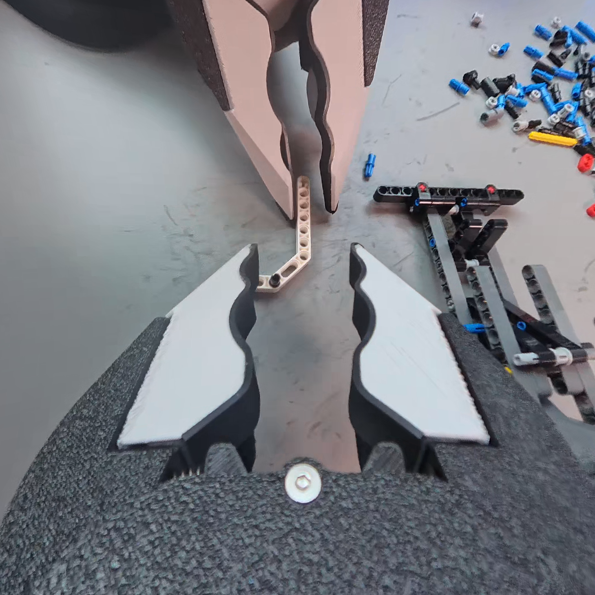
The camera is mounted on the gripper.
Please compare the spot at pixel (137, 91) and the spot at pixel (291, 452) and say which is nearer to the camera.
=> the spot at pixel (291, 452)
Check if the spot at pixel (397, 91) is closer to camera than the spot at pixel (463, 322). Return a boolean.
=> false
Between the spot at pixel (494, 38) and the spot at pixel (463, 322), what's the distance (mm)?
=> 266 millimetres
Estimate the camera's range to the spot at pixel (592, 215). Report lengths in mm.
=> 219 millimetres
In three-dimensional space, how far apart are the spot at pixel (509, 78) and the spot at pixel (592, 215) (mm)?
=> 124 millimetres
